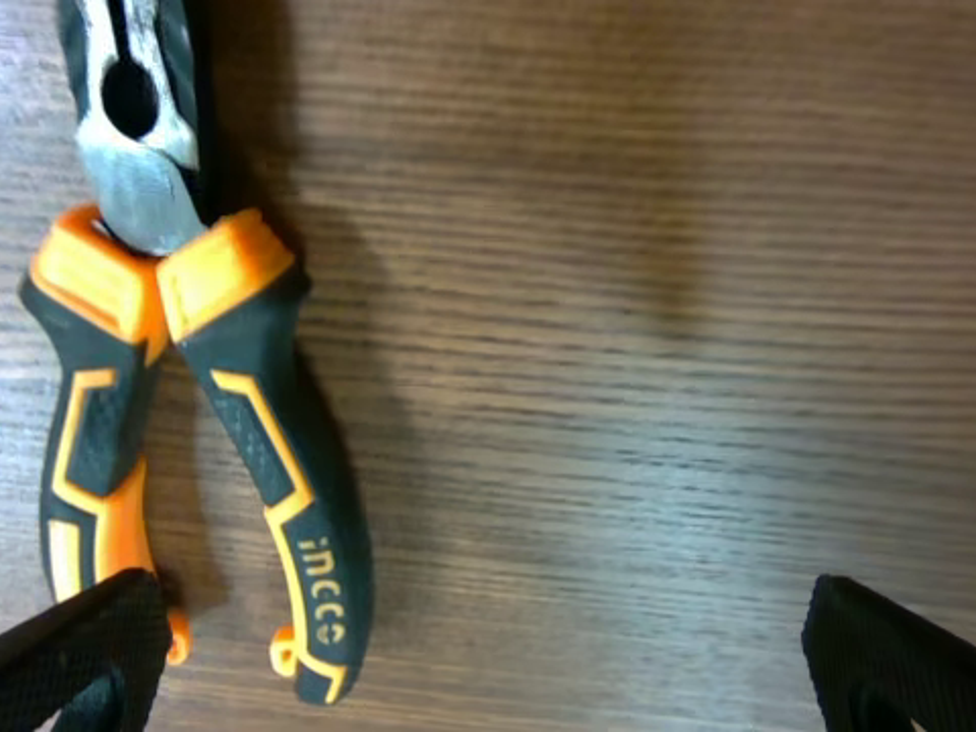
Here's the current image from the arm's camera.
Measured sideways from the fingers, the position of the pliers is 0.050 m left.
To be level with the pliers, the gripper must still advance 0.024 m.
